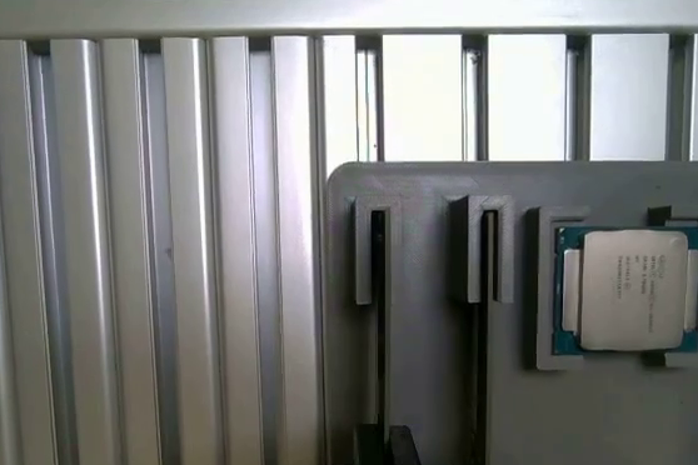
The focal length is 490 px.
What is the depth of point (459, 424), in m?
0.185
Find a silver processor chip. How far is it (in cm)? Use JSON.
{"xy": [633, 268], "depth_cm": 16.8}
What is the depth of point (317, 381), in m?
0.189
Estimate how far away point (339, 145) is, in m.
0.184
